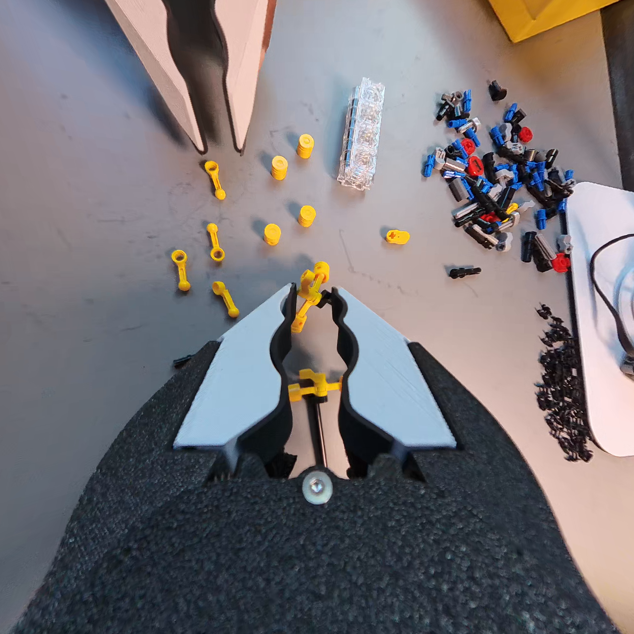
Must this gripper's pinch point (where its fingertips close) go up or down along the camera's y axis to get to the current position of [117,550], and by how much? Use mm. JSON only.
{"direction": "down", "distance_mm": 53}

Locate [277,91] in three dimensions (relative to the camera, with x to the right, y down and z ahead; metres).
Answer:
(-0.026, -0.152, 0.179)

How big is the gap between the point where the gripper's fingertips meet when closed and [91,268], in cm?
12.1

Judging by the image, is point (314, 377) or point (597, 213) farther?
point (597, 213)

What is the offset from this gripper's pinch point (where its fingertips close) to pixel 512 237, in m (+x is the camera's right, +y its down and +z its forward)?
(0.156, -0.049, 0.059)

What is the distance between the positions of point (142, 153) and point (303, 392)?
0.546 feet

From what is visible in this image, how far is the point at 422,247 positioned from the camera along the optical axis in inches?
7.54

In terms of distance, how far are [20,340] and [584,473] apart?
1.210 feet

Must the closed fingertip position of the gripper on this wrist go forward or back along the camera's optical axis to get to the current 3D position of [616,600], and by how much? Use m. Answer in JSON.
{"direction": "forward", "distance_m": 0.039}

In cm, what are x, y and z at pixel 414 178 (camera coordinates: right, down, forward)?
(7.2, -10.3, 19.7)

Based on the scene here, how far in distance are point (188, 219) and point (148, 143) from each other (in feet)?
0.163

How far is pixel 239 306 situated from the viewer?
0.157 m

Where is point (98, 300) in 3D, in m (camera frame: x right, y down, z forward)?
(-0.115, -0.009, 0.140)

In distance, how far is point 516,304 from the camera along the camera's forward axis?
0.673 ft

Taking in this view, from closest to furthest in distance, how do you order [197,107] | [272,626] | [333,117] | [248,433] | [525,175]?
[272,626] → [248,433] → [197,107] → [333,117] → [525,175]

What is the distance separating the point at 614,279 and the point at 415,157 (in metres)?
0.201

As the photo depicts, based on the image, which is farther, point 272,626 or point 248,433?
point 248,433

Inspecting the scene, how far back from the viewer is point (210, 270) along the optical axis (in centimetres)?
15.5

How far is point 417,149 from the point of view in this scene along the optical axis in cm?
20.0

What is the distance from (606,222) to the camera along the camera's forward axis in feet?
0.764

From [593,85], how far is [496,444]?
1.281ft

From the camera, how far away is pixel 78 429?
0.131 metres

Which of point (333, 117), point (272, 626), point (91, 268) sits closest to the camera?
point (272, 626)

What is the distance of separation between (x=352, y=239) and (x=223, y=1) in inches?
4.85

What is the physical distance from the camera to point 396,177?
19.3 cm

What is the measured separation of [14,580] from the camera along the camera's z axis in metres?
0.119
